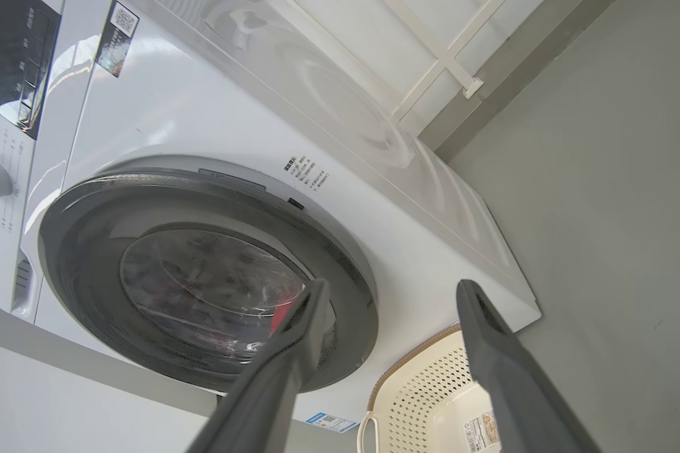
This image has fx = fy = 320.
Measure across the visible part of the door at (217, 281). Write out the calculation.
Real size ≈ 44.7 cm
Edges: (39, 228), (377, 329)
Apparent size = √((377 − 39)² + (329 − 228)²) = 353 px
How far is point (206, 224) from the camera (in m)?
0.39
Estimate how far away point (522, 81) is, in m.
1.04
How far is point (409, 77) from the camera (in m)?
1.22
